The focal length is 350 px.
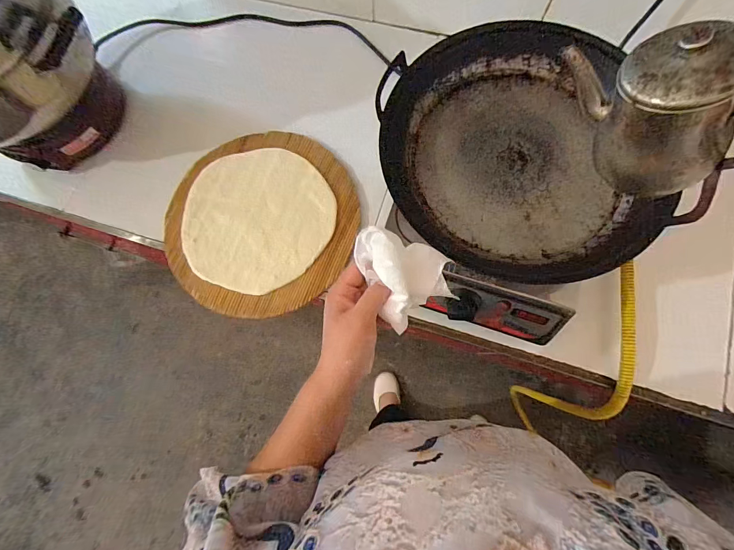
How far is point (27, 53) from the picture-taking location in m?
0.492

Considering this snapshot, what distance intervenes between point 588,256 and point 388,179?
0.897 feet

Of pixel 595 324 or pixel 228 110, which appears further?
pixel 228 110

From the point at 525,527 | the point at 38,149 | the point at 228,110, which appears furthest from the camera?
the point at 228,110

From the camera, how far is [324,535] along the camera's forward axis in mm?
222

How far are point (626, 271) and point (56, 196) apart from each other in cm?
110.4

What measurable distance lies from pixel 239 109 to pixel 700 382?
1.084 m

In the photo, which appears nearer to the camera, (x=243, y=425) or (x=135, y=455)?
(x=135, y=455)

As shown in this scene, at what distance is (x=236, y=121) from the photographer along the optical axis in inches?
35.02

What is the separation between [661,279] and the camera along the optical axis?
0.572 metres

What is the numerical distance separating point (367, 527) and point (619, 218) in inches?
18.65

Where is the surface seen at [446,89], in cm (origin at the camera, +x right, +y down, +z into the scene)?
(12.1, -28.4, 52.2)

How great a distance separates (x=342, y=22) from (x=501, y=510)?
925 millimetres

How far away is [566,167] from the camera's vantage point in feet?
1.609

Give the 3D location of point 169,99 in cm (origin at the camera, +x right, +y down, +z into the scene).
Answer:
(-45.1, -40.3, 78.5)

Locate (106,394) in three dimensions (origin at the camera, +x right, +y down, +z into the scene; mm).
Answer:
(-317, 144, 426)

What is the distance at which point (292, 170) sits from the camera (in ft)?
2.171

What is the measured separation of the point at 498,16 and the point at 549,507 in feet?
2.552

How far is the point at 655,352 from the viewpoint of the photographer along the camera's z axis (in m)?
0.566

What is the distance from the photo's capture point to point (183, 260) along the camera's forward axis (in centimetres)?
65.3

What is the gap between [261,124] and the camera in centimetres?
90.4

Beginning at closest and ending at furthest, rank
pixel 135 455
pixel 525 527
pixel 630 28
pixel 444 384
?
1. pixel 525 527
2. pixel 135 455
3. pixel 630 28
4. pixel 444 384

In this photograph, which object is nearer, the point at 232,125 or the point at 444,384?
the point at 232,125
